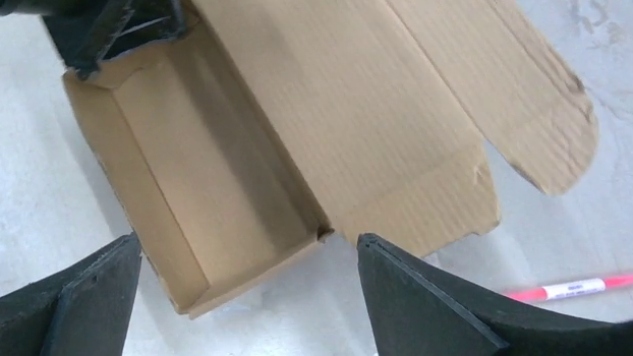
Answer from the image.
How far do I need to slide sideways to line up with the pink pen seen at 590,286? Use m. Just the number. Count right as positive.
0.253
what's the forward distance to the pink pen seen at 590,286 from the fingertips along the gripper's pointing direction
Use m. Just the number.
0.067
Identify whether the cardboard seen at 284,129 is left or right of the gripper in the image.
right
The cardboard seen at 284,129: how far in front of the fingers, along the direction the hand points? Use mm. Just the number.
97
